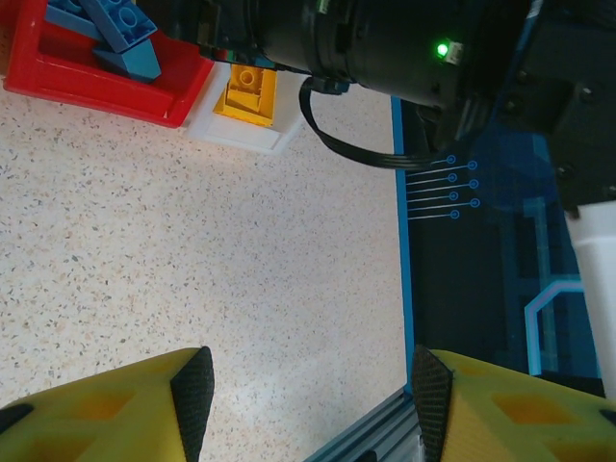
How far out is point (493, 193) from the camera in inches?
27.34

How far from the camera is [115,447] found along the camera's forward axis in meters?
0.053

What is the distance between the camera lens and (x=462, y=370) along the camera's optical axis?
7.5 centimetres

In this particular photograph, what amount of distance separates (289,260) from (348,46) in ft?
1.084

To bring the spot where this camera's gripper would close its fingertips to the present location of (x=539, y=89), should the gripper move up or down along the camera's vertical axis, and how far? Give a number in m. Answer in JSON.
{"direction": "up", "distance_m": 0.081}

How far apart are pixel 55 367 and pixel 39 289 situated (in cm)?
5.5

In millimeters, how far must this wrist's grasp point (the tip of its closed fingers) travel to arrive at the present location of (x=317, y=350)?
420

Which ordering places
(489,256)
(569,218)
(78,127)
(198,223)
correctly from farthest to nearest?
(489,256), (198,223), (78,127), (569,218)

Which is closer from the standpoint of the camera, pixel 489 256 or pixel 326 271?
pixel 326 271

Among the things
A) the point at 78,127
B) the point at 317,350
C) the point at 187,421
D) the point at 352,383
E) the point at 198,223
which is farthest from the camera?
the point at 352,383

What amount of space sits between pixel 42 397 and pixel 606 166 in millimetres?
170

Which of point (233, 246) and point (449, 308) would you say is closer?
point (233, 246)

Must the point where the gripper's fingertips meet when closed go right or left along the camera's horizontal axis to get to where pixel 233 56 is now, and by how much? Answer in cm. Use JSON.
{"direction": "left", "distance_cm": 3.9}

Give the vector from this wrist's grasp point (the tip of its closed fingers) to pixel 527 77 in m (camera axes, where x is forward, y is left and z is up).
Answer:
(0.030, -0.071, 0.085)

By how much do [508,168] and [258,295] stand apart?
53.1 centimetres

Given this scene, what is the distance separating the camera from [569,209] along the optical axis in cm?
14.5

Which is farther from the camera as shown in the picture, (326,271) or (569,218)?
(326,271)

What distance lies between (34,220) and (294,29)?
216 millimetres

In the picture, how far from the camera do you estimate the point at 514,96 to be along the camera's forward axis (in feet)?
0.417

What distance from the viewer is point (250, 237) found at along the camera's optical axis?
0.413 metres

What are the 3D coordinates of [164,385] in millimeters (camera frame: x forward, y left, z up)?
(69, 27, -29)

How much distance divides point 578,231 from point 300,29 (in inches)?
5.65

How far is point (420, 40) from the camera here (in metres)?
0.139

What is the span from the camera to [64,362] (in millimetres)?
260

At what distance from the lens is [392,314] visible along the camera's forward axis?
0.679 meters

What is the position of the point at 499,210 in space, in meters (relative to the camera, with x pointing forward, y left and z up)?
(0.686, -0.352, 0.037)

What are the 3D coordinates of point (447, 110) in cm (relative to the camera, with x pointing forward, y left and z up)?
(14.8, -5.5, 4.8)
